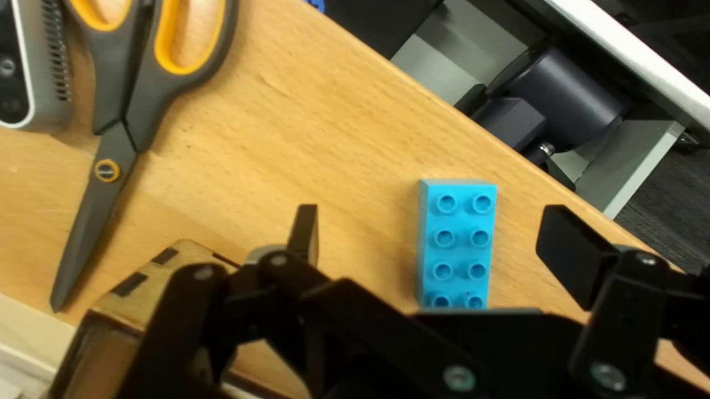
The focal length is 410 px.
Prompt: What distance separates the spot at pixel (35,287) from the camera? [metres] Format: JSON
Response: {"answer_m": 0.204}

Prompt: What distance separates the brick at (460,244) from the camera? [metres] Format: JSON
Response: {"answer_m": 0.203}

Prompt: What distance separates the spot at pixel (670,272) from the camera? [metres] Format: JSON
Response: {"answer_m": 0.112}

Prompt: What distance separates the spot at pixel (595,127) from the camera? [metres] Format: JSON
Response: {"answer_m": 0.323}

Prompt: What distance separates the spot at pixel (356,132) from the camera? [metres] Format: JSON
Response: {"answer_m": 0.201}

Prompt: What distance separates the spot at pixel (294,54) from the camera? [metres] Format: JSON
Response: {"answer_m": 0.191}

